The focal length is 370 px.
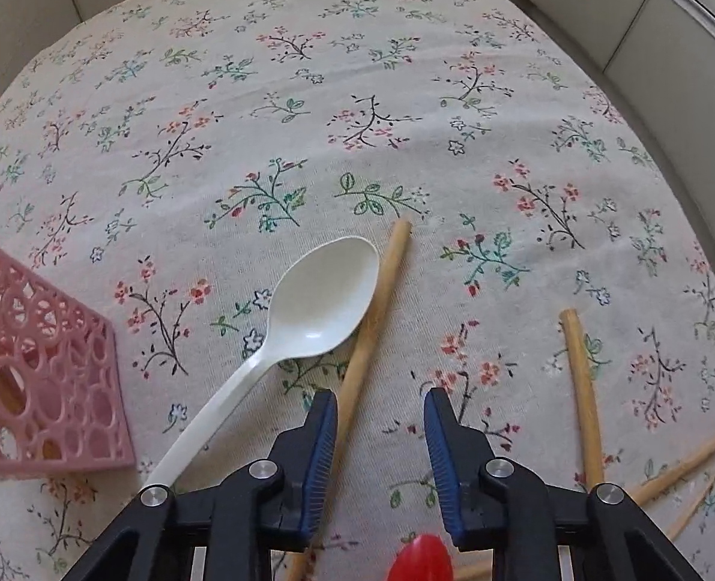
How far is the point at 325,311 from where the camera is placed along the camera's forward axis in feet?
0.474

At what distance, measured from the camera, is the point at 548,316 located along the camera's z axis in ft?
0.517

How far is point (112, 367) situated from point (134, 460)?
0.042 meters

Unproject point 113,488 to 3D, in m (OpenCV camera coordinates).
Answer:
(-0.112, 0.087, 0.122)

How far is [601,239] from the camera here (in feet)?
0.569

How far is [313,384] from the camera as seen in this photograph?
14.5 centimetres

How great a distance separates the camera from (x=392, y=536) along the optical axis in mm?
123

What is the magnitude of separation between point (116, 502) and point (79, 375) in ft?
0.206

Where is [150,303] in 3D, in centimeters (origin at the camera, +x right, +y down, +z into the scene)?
(-9.7, 0.5, 15.4)

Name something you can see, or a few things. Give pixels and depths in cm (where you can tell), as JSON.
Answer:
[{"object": "pink holder", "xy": [38, 362]}, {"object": "floral tabletop", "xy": [320, 93], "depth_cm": 20.8}, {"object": "chopstick", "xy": [371, 316], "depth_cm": 15.3}, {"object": "white spoon", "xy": [320, 296], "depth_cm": 14.6}]

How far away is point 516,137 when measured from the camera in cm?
19.5

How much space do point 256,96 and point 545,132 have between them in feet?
0.608

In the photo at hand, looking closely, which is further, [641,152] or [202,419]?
[641,152]

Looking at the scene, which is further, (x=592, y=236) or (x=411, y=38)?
(x=411, y=38)

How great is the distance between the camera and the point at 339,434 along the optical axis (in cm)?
13.7

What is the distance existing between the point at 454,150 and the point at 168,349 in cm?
17.5

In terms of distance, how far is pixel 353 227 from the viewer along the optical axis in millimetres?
170

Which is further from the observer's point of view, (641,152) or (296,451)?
(641,152)
